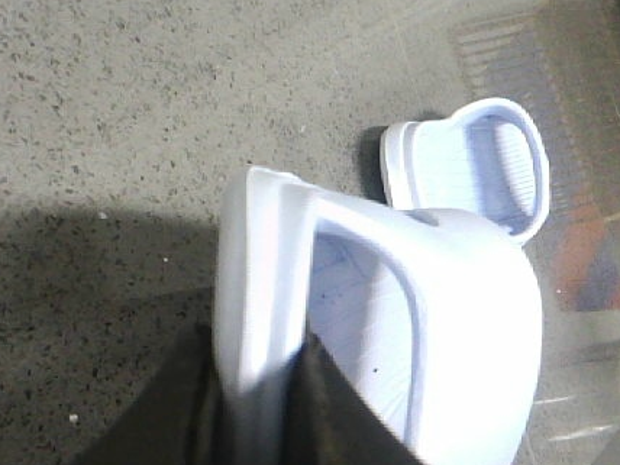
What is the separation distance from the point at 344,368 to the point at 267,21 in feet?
0.776

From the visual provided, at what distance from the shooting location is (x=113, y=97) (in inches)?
10.37

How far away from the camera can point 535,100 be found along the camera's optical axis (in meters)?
0.731

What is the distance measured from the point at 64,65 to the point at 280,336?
0.572ft

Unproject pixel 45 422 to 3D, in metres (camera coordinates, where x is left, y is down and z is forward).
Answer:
(0.076, 0.055, 0.202)

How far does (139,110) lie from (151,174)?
27 millimetres

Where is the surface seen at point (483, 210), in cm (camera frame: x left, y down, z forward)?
(-11.3, -1.4, 47.7)

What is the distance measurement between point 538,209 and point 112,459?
1.558 feet

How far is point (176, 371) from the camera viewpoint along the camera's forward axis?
0.343 feet

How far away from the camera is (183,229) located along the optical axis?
27.1cm

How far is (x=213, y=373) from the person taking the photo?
111 millimetres

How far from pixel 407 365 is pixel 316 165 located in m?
0.195

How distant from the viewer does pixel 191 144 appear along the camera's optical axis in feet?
0.953

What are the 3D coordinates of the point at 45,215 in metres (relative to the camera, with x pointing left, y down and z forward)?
(0.085, -0.006, 0.223)

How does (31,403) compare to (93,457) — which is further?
(31,403)

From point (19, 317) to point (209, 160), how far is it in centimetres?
11.6

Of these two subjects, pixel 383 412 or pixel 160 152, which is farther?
pixel 160 152

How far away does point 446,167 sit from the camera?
452 millimetres

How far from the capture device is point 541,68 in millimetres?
795

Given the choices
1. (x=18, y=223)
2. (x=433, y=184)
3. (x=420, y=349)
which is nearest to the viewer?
(x=420, y=349)

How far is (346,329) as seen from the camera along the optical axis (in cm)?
18.6

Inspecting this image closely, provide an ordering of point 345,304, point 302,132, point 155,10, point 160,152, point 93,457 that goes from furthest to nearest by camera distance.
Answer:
point 302,132, point 155,10, point 160,152, point 345,304, point 93,457

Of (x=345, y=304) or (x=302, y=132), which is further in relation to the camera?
(x=302, y=132)
